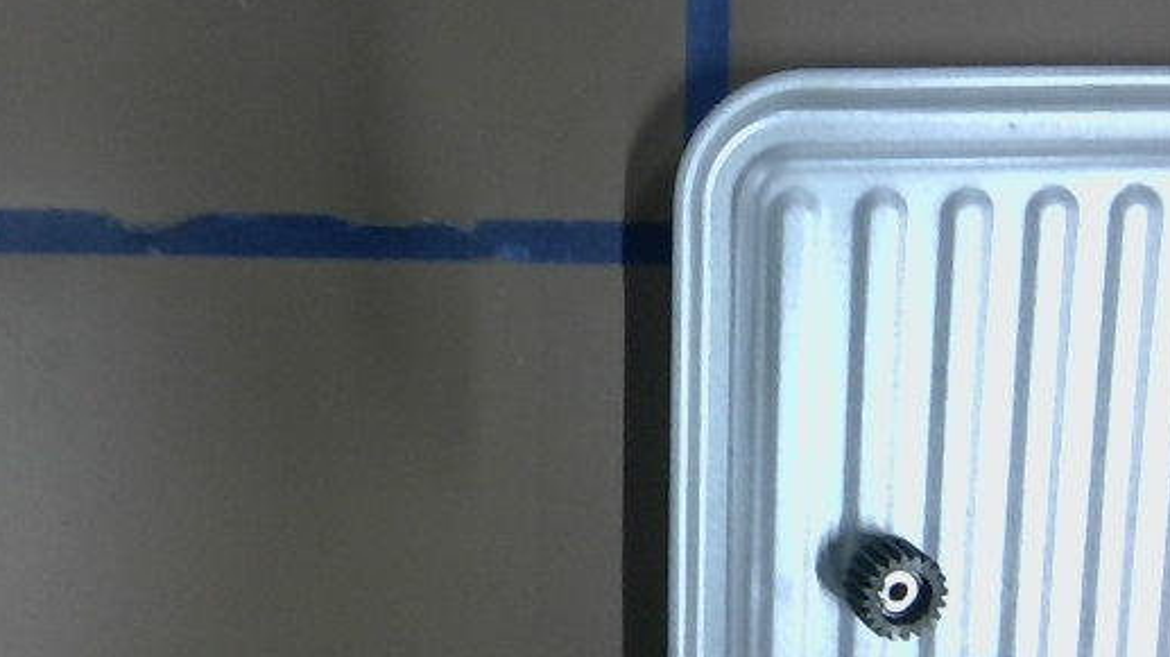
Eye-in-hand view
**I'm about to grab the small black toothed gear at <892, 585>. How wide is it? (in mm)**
Approximately 24 millimetres.

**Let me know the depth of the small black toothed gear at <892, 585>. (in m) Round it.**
Approximately 0.25 metres.

